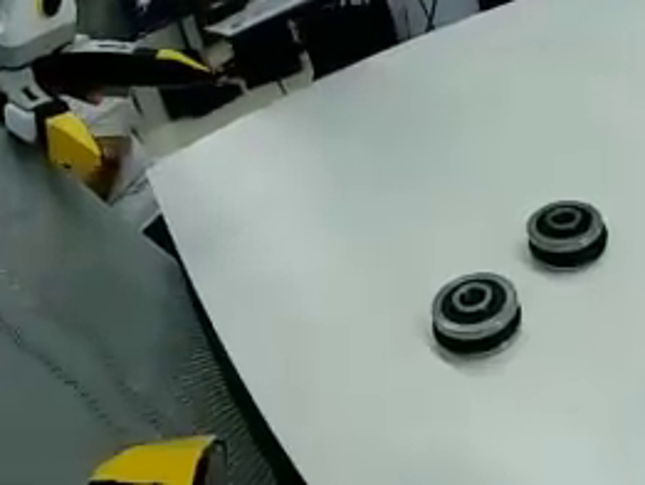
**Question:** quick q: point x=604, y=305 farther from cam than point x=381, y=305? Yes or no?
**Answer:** no

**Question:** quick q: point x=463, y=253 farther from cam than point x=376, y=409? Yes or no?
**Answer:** yes

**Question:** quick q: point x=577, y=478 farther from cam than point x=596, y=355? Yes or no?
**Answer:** no

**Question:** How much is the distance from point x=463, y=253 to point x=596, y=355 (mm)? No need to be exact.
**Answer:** around 112 mm

